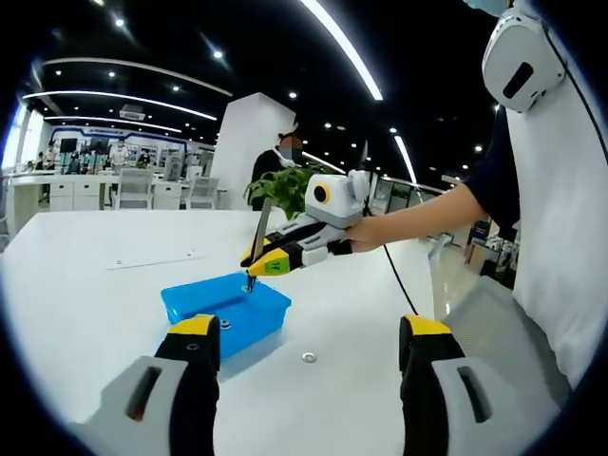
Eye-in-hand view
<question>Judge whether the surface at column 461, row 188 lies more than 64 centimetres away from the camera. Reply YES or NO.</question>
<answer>NO</answer>
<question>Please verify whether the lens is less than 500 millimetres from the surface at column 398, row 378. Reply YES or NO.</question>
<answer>YES</answer>
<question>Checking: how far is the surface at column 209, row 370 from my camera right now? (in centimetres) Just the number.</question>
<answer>6.2</answer>
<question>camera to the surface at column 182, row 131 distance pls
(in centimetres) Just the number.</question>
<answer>452.3</answer>
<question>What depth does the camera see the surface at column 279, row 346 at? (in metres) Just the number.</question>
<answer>0.251</answer>
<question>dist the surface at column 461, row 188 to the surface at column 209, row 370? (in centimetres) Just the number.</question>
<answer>39.2</answer>
